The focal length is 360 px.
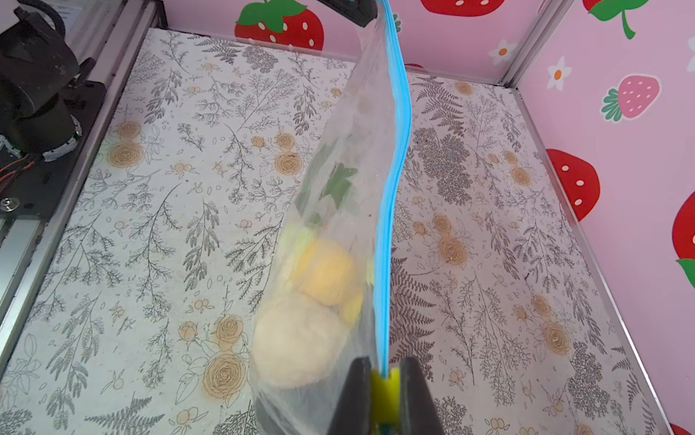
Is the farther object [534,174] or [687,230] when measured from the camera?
[534,174]

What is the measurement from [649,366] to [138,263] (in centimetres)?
68.0

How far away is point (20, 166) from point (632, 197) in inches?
31.89

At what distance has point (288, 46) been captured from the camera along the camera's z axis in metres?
0.719

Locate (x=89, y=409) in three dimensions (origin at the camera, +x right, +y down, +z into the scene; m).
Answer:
(-0.224, 0.155, 0.368)

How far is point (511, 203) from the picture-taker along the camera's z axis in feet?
1.915

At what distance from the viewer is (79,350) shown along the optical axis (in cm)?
38.8

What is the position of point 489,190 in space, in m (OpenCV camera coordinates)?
(0.242, -0.044, 0.588)

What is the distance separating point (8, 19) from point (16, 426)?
337 mm

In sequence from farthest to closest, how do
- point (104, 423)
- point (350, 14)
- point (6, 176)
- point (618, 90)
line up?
point (618, 90) > point (6, 176) > point (104, 423) > point (350, 14)

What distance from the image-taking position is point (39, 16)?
1.250 ft

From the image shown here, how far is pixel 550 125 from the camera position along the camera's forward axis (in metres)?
0.683

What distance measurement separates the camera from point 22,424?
357 mm

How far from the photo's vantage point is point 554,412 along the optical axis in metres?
0.438

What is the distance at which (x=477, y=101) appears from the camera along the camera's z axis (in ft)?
2.307

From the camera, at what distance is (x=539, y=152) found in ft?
2.179

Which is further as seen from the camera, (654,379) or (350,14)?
(654,379)

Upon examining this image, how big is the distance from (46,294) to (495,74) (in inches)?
33.20

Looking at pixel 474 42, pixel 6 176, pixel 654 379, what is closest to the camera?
pixel 6 176

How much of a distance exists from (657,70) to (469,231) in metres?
0.362

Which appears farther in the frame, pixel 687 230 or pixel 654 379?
pixel 654 379

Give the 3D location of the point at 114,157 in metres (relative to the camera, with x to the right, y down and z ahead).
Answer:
(-0.292, -0.075, 0.489)

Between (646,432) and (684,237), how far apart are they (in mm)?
240
